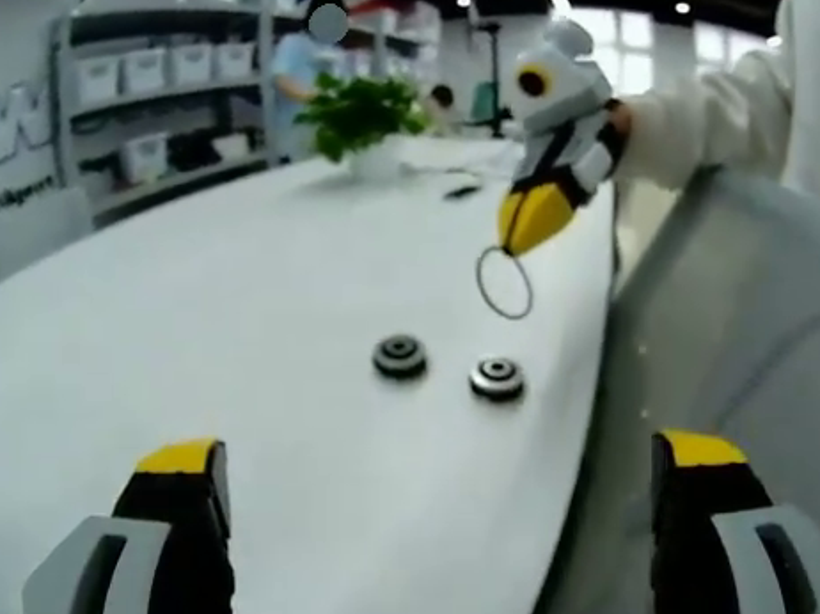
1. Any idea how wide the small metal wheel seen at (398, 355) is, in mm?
41 mm
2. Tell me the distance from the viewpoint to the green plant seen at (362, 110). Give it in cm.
85.5 cm
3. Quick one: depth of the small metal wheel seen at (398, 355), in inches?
11.6 in
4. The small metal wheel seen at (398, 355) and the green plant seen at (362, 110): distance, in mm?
734 mm
